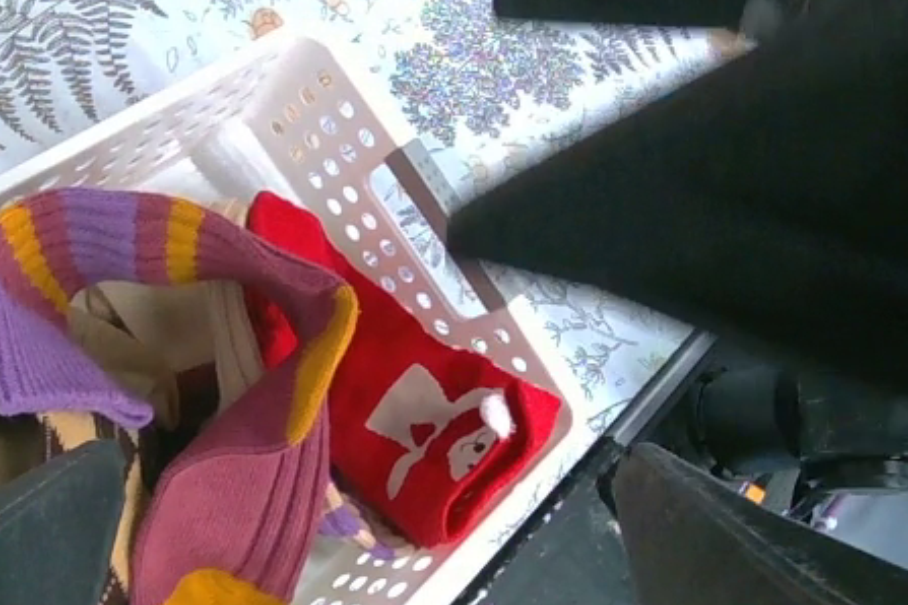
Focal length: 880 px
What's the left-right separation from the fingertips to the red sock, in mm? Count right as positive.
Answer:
27
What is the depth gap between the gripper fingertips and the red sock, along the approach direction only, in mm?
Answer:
137
